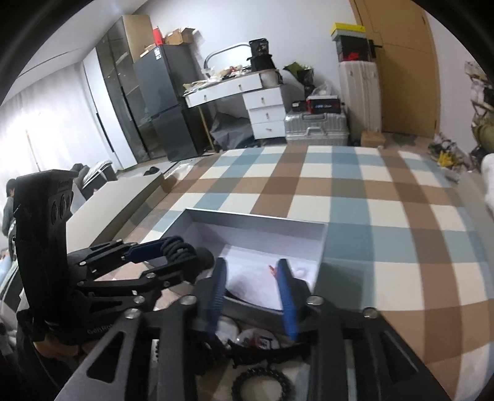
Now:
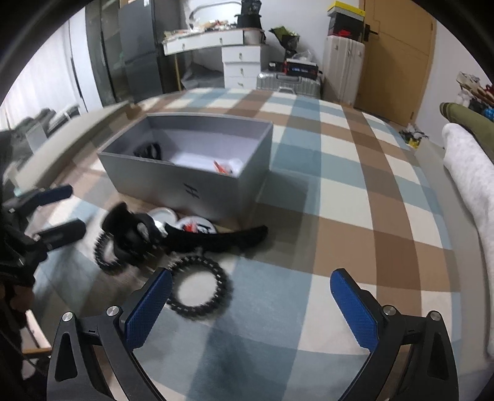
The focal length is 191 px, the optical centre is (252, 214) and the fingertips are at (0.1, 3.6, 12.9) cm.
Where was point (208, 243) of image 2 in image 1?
[273, 356]
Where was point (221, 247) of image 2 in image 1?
[286, 358]
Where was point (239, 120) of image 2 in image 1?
[294, 222]
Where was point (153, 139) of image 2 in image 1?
[199, 233]
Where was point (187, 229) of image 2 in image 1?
[250, 342]
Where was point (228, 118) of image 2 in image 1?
[282, 219]
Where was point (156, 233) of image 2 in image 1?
[219, 345]
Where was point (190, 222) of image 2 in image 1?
[252, 335]
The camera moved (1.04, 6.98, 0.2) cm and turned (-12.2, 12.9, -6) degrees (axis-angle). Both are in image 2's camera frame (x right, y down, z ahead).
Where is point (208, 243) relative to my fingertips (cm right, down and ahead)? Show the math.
Same point in image 1: (273, 356)
Lens distortion: too large to triangulate
Estimated depth ≈ 14.8 cm
Right of the camera = (x - centre x) · depth / focal length = (208 - 252) · 14.8 / 191 = -3.4 cm
Down from the camera = (y - centre y) · depth / focal length = (243 - 214) · 14.8 / 191 = 2.2 cm
From the fingertips = (right, down, depth) - fingertips = (-3.4, 2.2, 14.8) - (0.1, 3.6, 12.9) = (-3.5, -1.4, 1.9) cm
Is that point where the fingertips would close? no
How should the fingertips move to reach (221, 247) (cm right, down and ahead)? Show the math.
Same point in image 1: (286, 358)
Lens distortion: too large to triangulate
Estimated depth ≈ 15.1 cm
Right of the camera = (x - centre x) · depth / focal length = (221 - 252) · 15.1 / 191 = -2.5 cm
Down from the camera = (y - centre y) · depth / focal length = (247 - 214) · 15.1 / 191 = 2.6 cm
From the fingertips = (right, down, depth) - fingertips = (-2.5, 2.6, 15.1) - (0.1, 3.6, 12.9) = (-2.6, -1.0, 2.2) cm
Is that point where the fingertips would close? no
